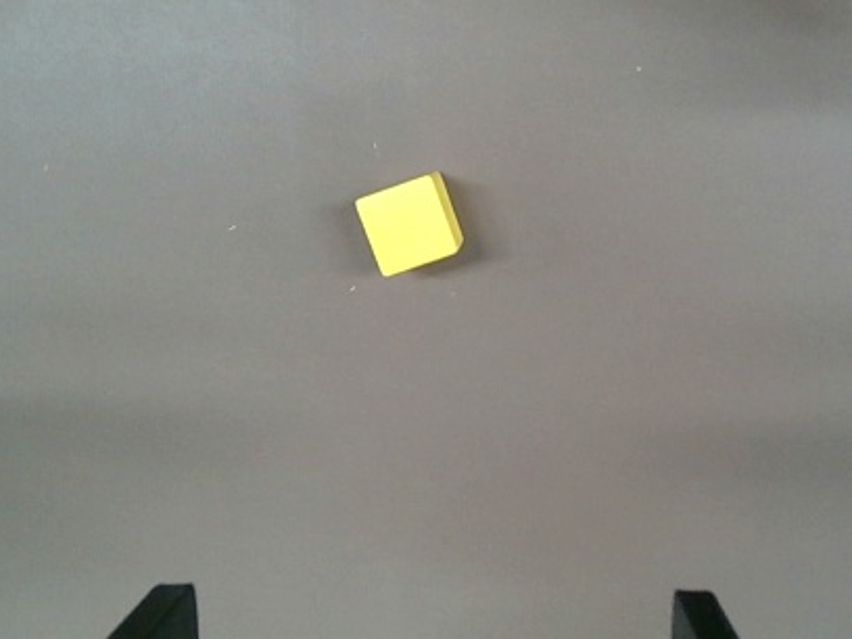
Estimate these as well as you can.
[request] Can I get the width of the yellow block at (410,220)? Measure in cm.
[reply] 5.2 cm.
